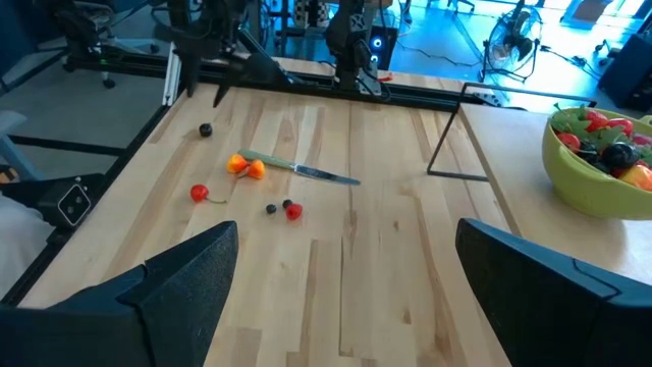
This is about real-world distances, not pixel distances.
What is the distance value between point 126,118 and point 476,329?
2210mm

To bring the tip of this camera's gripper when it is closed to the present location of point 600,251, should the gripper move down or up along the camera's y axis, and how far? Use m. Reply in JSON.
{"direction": "down", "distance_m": 0.047}

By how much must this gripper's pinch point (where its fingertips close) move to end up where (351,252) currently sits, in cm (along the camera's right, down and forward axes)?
(2.8, 7.8, 35.4)

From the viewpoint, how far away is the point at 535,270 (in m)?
0.077

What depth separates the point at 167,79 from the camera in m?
0.685

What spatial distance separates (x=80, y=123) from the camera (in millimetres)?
1940

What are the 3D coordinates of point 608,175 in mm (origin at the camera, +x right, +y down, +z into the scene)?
(263, -7, 303)

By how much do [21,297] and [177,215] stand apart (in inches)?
7.38

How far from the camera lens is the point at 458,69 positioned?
2.917 meters

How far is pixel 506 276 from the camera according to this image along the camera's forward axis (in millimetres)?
87

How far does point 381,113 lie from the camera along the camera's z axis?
74.2 centimetres

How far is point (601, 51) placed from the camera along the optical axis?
3.391 meters

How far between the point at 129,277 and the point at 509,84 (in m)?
3.340

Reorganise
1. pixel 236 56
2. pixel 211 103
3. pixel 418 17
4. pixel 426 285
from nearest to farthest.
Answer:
pixel 426 285, pixel 236 56, pixel 211 103, pixel 418 17

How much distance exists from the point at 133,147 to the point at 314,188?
325mm

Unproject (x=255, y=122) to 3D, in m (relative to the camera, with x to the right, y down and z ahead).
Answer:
(-0.138, -0.121, 0.667)

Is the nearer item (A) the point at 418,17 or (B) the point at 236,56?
(B) the point at 236,56

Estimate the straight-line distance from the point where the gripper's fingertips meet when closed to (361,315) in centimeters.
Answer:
32.3

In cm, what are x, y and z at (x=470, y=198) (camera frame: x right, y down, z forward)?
(25.2, 2.6, 57.0)

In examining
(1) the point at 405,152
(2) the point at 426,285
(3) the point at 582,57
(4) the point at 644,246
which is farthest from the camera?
(3) the point at 582,57

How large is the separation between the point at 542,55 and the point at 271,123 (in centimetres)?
380.7

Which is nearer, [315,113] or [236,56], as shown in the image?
[236,56]

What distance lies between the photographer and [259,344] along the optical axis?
14.27 inches

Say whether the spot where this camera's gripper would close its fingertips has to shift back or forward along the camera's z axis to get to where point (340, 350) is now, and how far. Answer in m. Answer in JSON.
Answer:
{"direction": "forward", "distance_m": 0.257}

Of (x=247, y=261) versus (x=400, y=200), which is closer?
(x=247, y=261)

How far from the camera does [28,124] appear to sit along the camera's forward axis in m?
1.887

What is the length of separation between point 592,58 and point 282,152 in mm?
4086
